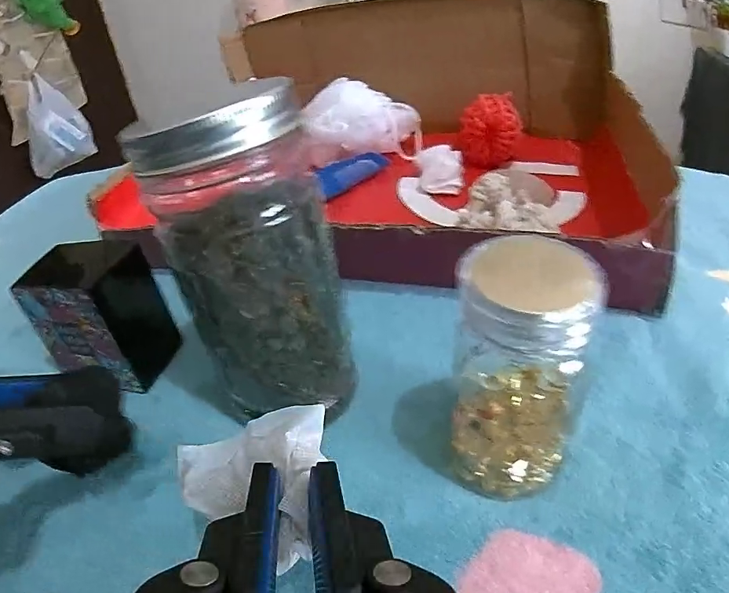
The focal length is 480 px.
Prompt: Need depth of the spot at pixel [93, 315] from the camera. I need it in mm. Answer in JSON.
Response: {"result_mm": 189}

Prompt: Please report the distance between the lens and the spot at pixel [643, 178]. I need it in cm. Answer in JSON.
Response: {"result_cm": 24.4}

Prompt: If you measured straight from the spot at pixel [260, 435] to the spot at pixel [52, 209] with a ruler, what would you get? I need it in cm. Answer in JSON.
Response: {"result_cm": 55.2}

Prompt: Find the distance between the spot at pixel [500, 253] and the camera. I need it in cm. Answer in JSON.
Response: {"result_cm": 13.2}

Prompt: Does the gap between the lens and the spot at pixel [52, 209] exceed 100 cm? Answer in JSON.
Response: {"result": false}

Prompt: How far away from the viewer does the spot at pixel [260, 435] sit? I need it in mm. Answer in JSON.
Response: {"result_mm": 138}

